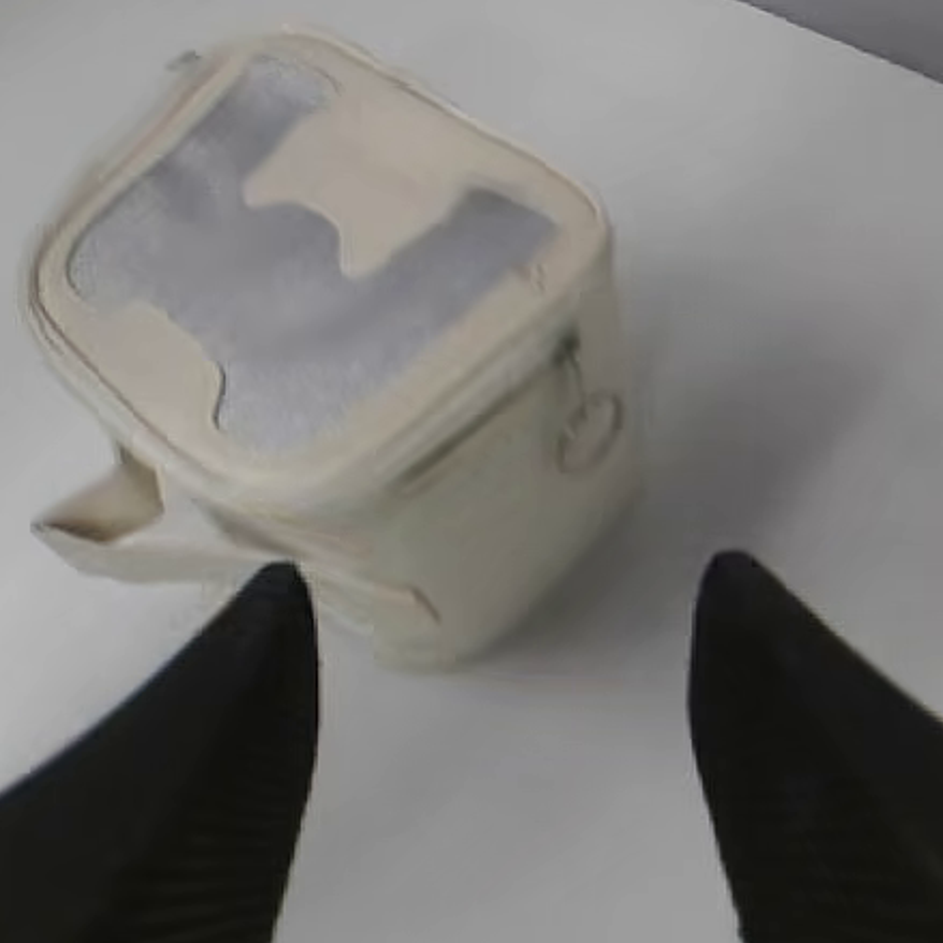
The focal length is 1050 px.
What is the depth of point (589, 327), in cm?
30.0
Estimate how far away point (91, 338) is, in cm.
31.6
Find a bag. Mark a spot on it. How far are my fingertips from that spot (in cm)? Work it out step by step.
Where the fingertips would meet: pixel (505, 646), depth ≈ 12.1 cm
Bag: pixel (338, 336), depth ≈ 29.2 cm
Ahead = object depth - fingertip depth = 29.2 - 12.1 = 17.1 cm
Right of the fingertips ≈ -4.8 cm
Down from the fingertips ≈ -5.0 cm
Distance = √(ahead² + right² + down²) = √(17.1² + (-4.8)² + (-5.0)²) = 18.5 cm
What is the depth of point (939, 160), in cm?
44.7
